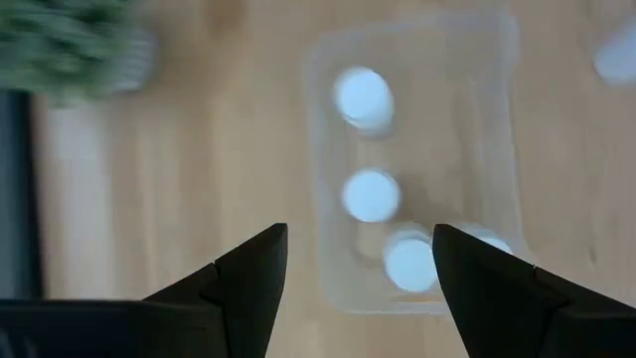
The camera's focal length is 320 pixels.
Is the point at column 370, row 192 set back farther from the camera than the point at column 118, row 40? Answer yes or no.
no
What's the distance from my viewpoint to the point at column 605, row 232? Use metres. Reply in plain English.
I'd say 0.264 m.
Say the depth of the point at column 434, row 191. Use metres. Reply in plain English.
It's 0.294 m away.
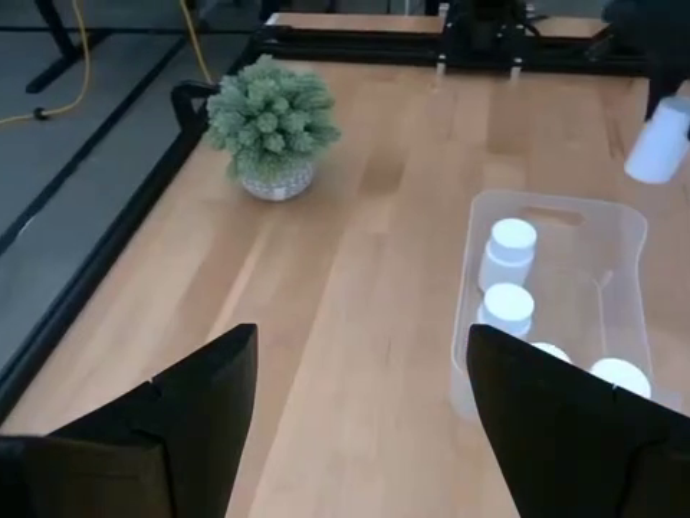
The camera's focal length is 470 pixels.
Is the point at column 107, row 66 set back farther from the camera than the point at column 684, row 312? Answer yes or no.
yes
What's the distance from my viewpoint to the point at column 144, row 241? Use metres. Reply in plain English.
I'd say 0.539 m.
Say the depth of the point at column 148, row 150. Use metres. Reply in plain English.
It's 2.279 m away.
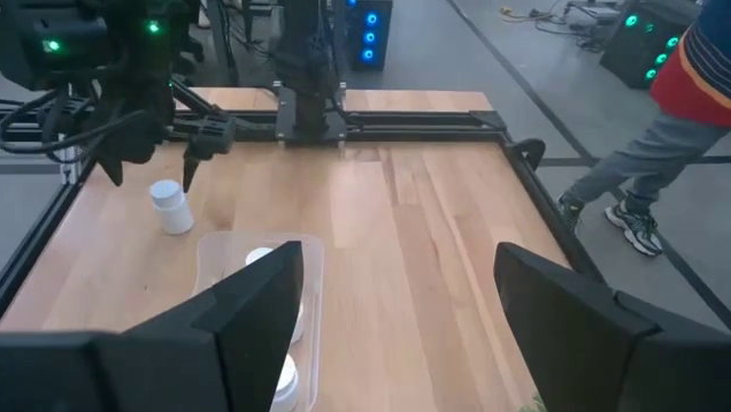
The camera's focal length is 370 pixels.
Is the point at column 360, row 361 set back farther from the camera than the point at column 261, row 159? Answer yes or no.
no
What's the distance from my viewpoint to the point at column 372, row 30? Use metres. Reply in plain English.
I'd say 2.695 m.
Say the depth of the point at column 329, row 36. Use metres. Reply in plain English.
It's 0.570 m away.
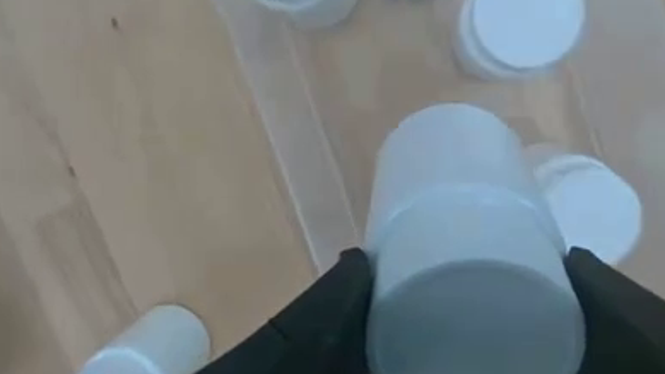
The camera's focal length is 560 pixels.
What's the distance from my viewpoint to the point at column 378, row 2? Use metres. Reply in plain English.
I'd say 0.242 m.
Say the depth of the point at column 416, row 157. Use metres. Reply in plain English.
It's 0.110 m away.
